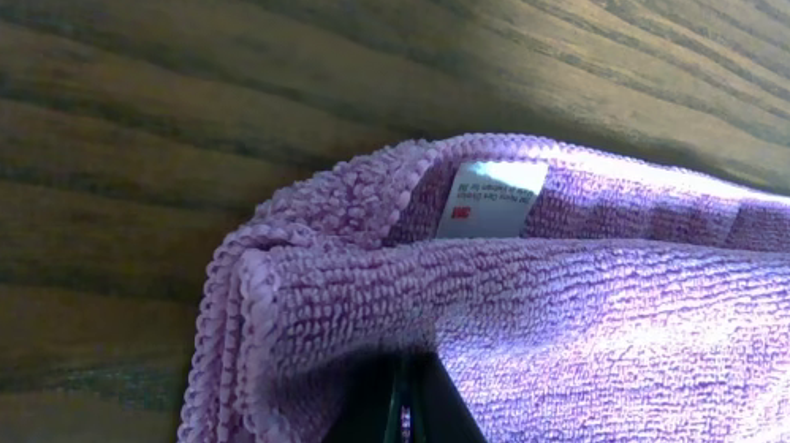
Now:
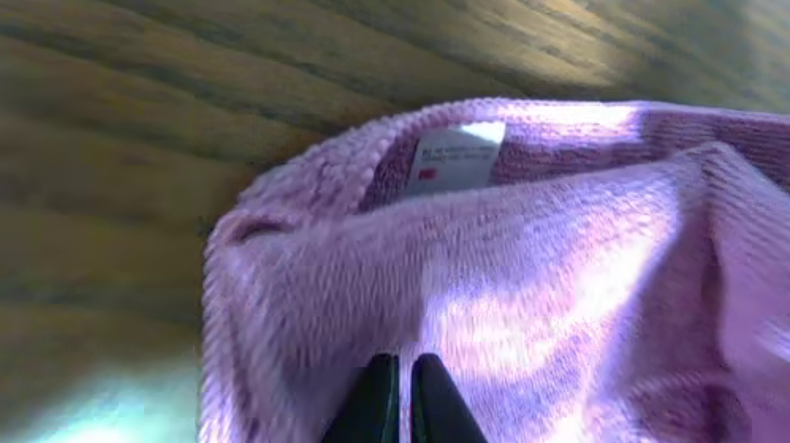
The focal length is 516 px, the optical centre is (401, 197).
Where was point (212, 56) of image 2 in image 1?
[175, 87]
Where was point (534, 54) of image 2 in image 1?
[551, 64]
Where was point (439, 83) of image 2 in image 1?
[444, 103]
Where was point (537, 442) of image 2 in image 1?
out of view
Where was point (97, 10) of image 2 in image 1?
[29, 41]
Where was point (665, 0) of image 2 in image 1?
out of view
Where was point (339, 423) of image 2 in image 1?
on the gripper
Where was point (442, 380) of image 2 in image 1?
on the gripper
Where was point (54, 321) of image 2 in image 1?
out of view
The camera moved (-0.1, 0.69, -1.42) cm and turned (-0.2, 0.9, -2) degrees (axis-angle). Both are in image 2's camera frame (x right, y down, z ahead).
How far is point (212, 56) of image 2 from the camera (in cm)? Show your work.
In image 1: (175, 87)
Lens distortion: small
Corrected for the turn = (175, 87) rotated by (0.2, -0.9, 2) degrees = (169, 76)
Shift in x = 169 − 212 = -43 px
Pixels from centre = 169 − 401 = -232 px
Depth = (focal length × move right − pixels from centre × move ahead) / shift = (516 × (-0.1) − (-232) × (-1.42)) / (-43) = (-51.6 − 329.44) / (-43) = -381.04 / (-43) = 8.9 cm
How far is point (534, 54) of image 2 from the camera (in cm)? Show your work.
In image 1: (551, 64)
Lens distortion: small
Corrected for the turn = (551, 64) rotated by (0.2, -0.9, 2) degrees = (547, 68)
Shift in y = 68 − 54 = 14 px
Pixels from centre = 68 − 197 = -129 px
Depth = (focal length × move down − pixels from centre × move ahead) / shift = (516 × 0.69 − (-129) × (-1.42)) / 14 = (356.04 − 183.18) / 14 = 172.86 / 14 = 12.3 cm
